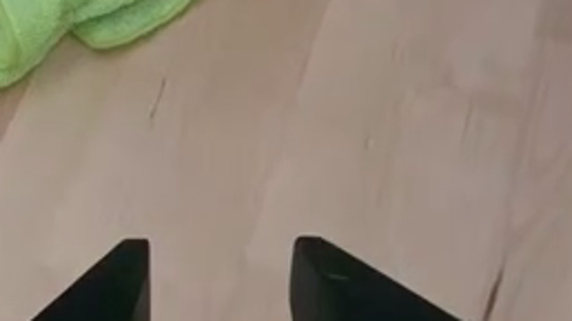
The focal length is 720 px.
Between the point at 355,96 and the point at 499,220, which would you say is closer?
the point at 499,220

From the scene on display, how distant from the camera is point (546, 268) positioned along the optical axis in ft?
0.996

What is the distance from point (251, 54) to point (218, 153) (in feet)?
0.185

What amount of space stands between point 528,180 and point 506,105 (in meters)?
0.036

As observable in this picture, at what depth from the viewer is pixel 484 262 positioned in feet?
1.007

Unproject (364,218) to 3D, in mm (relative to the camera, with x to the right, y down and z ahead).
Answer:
(32, 25, 320)

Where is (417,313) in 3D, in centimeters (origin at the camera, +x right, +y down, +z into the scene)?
(1.4, 1.7, 8.3)

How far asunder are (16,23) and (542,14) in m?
0.250

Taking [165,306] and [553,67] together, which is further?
[553,67]

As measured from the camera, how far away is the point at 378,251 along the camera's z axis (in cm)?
31.3

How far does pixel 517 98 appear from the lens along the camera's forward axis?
0.337m

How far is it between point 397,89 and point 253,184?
0.079 m

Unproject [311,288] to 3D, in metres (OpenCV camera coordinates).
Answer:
(0.003, 0.017, 0.096)

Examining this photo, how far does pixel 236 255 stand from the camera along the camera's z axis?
318 millimetres

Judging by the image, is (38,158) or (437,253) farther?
(38,158)

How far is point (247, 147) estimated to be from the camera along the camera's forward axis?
340 millimetres

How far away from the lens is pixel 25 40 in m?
0.351

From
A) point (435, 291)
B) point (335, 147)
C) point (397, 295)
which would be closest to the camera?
point (397, 295)

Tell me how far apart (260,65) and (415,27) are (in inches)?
2.96

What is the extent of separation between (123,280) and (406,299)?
0.034 metres

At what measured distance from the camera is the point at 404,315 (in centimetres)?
8.2

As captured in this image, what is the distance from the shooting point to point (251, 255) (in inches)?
12.50

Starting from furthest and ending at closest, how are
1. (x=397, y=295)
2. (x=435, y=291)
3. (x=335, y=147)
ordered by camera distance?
(x=335, y=147), (x=435, y=291), (x=397, y=295)
